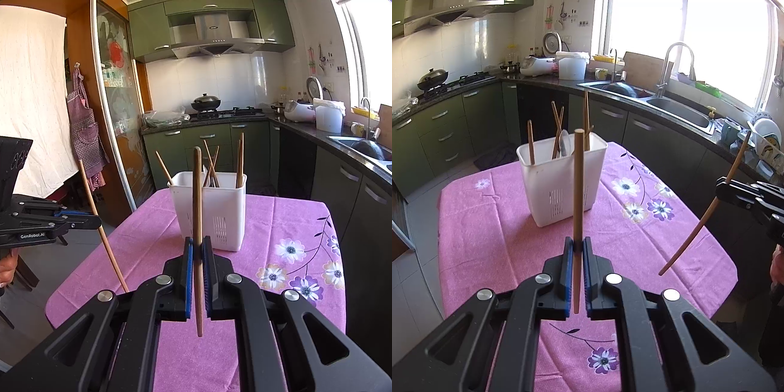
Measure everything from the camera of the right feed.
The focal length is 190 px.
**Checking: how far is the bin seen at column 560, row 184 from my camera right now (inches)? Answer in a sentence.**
Looking through the camera, the bin seen at column 560, row 184 is about 11.8 inches away.

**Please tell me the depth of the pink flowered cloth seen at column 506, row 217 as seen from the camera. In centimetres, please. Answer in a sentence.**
The pink flowered cloth seen at column 506, row 217 sits 36.6 centimetres from the camera.

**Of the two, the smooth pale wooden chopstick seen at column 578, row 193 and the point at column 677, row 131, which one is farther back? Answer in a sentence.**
Of the smooth pale wooden chopstick seen at column 578, row 193 and the point at column 677, row 131, the more distant from the viewpoint is the point at column 677, row 131.

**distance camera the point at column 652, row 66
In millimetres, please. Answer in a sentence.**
From the viewpoint of this photo, the point at column 652, row 66 is 1029 millimetres away.

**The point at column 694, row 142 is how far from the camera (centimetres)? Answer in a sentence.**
In camera coordinates, the point at column 694, row 142 has a depth of 66.9 centimetres.

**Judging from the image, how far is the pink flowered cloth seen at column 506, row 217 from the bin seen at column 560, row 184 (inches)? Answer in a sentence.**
The direct distance between the pink flowered cloth seen at column 506, row 217 and the bin seen at column 560, row 184 works out to 6.2 inches.

